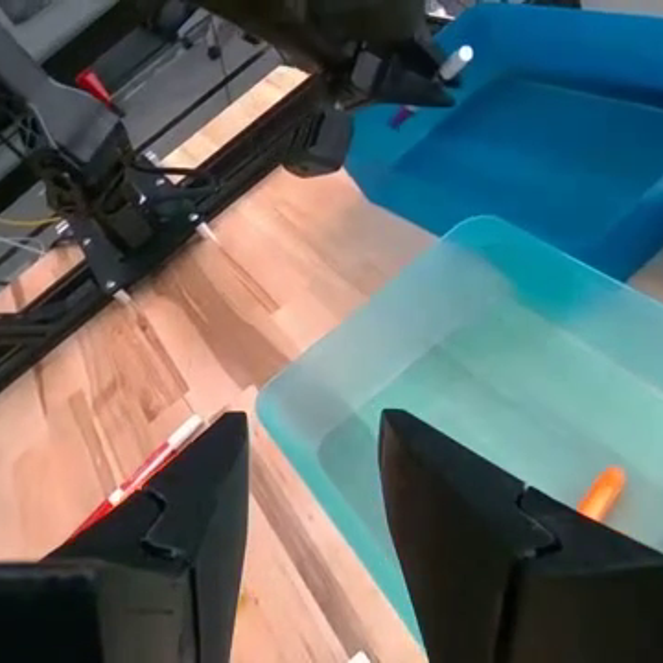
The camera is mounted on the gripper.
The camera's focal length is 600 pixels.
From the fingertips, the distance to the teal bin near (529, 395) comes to 280mm.
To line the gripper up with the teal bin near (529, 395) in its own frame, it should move 144mm to the right and 101mm down.
